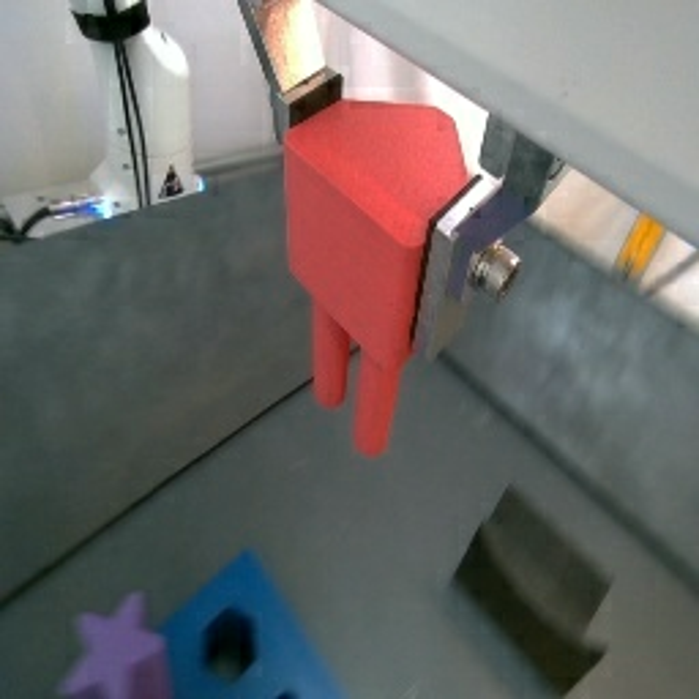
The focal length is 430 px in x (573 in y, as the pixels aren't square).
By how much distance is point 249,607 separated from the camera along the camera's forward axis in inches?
13.32

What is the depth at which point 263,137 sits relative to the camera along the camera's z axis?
1072 millimetres

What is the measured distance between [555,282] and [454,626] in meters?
0.40

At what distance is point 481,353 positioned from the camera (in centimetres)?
63.3

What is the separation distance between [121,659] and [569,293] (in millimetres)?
614

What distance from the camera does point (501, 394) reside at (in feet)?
2.00

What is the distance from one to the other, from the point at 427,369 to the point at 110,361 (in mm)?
417

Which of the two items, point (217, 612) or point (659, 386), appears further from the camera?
point (659, 386)

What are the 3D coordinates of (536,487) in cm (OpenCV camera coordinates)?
(24.7, 12.8, 53.8)

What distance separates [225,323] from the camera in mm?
493

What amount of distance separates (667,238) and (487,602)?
49.8 centimetres

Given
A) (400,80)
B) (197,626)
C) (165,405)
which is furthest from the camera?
(400,80)

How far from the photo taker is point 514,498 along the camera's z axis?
47.9 cm

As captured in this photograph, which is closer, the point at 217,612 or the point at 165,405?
the point at 217,612

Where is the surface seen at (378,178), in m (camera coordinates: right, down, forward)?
(0.010, -0.037, 0.121)

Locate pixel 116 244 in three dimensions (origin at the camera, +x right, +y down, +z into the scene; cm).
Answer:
(-22.3, -8.0, 42.0)

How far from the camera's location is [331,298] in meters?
0.14

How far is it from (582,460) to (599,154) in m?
0.58

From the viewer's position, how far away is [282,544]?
16.95 inches

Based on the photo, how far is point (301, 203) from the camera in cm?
13.1

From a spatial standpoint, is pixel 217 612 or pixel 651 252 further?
pixel 651 252

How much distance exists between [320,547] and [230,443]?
0.14m

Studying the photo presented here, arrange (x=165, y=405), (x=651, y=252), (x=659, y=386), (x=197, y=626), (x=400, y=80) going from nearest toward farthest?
1. (x=197, y=626)
2. (x=165, y=405)
3. (x=659, y=386)
4. (x=651, y=252)
5. (x=400, y=80)
